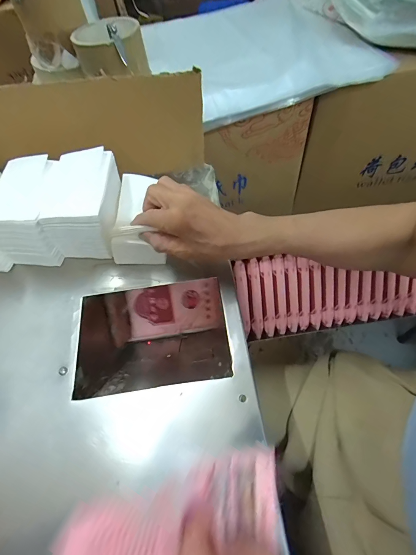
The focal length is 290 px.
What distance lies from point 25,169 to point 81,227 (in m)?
0.112

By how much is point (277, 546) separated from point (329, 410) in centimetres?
23.1

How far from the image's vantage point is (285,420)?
0.457 metres

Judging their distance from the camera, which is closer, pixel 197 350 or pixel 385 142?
pixel 197 350

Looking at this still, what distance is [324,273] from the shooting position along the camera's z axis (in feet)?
1.373

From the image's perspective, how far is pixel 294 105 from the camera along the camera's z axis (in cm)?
47.5

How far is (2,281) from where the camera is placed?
1.287 feet

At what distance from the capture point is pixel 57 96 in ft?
1.122

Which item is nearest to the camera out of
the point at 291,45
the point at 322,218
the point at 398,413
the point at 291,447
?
the point at 322,218

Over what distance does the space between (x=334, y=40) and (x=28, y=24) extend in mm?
499

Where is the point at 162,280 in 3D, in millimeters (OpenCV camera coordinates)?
(-59, 4, 372)

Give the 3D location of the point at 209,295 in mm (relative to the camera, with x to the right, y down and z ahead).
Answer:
(3, 31, 489)

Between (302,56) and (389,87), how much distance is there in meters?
0.150

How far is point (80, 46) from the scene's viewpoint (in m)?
0.399

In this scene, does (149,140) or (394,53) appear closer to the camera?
(149,140)

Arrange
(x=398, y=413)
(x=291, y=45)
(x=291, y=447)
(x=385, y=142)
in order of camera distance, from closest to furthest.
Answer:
(x=398, y=413) → (x=291, y=447) → (x=291, y=45) → (x=385, y=142)

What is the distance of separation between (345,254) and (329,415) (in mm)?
239

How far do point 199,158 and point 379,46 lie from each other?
37.7cm

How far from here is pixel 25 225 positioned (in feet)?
1.032

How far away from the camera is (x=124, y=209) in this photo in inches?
14.50

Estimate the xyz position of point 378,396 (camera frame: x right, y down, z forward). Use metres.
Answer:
(0.234, 0.163, 0.396)

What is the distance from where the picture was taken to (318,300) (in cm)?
42.7

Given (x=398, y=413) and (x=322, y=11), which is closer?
(x=398, y=413)
